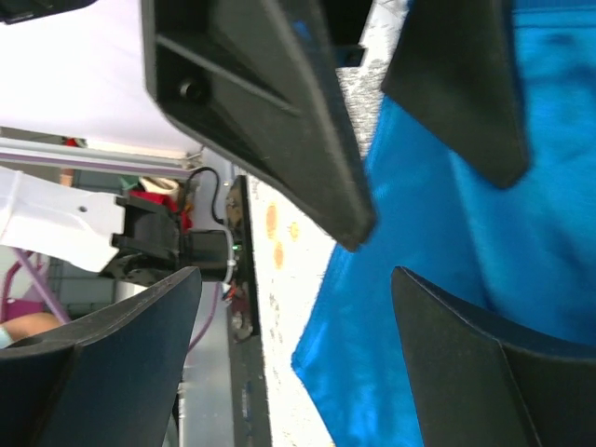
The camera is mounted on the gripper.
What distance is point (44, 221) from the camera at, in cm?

30.3 cm.

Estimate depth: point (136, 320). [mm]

91 mm.

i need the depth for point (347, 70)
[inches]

9.7 in.

